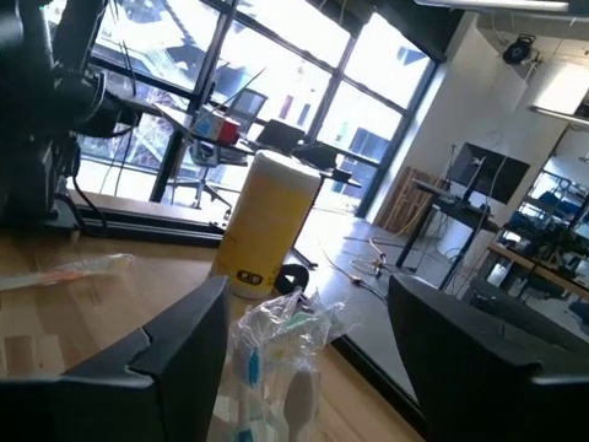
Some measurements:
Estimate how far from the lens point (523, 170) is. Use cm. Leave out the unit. 311.5
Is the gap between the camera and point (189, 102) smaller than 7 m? Yes.
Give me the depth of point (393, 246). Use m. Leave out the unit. 4.549
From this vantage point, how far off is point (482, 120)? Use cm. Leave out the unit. 543.5
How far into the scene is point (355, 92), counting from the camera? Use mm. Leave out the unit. 4695
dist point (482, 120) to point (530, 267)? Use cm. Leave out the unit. 338.3
